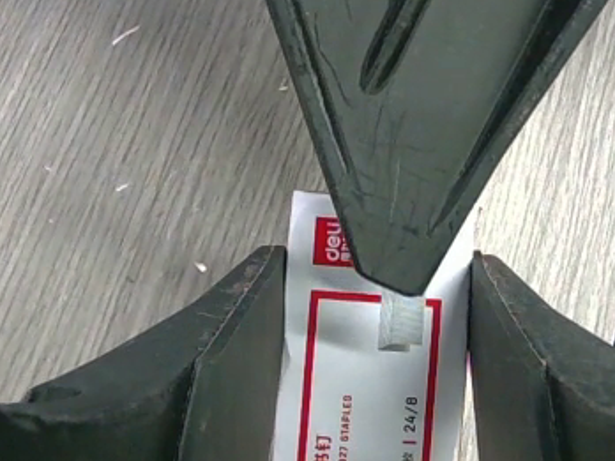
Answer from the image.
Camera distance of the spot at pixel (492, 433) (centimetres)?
10.4 centimetres
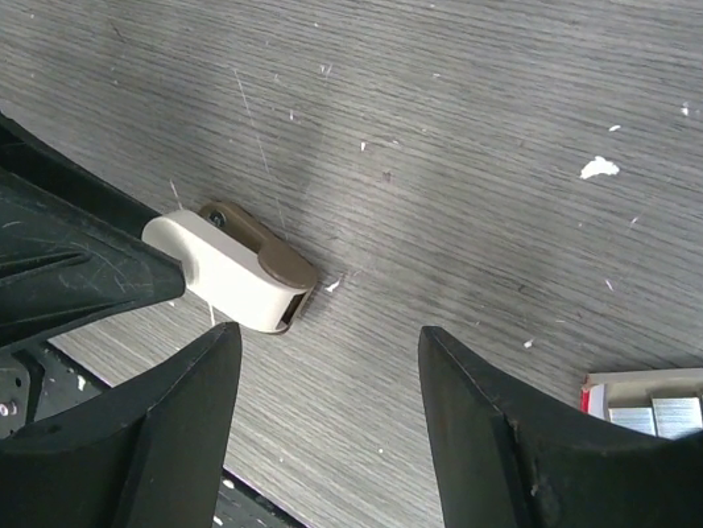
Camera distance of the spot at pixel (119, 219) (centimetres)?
20.4 centimetres
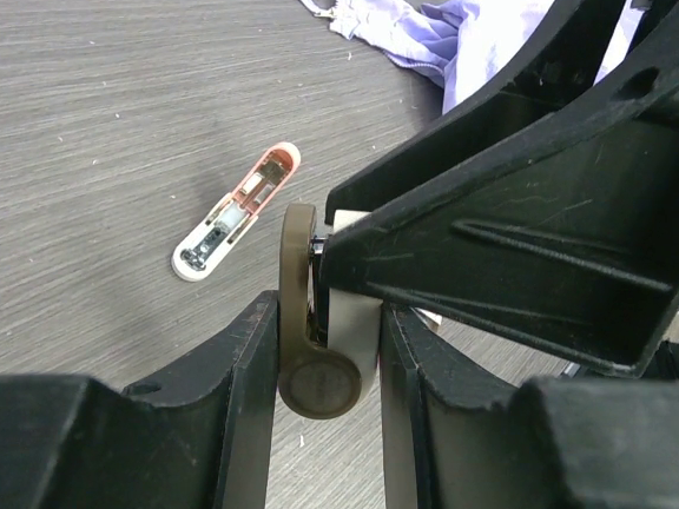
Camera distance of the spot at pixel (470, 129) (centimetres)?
14.6 centimetres
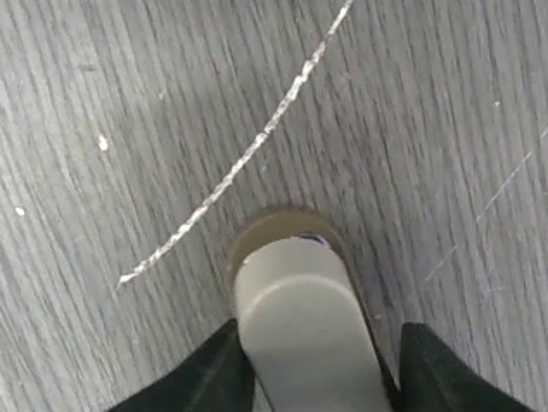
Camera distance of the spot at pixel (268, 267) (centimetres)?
12.3 centimetres
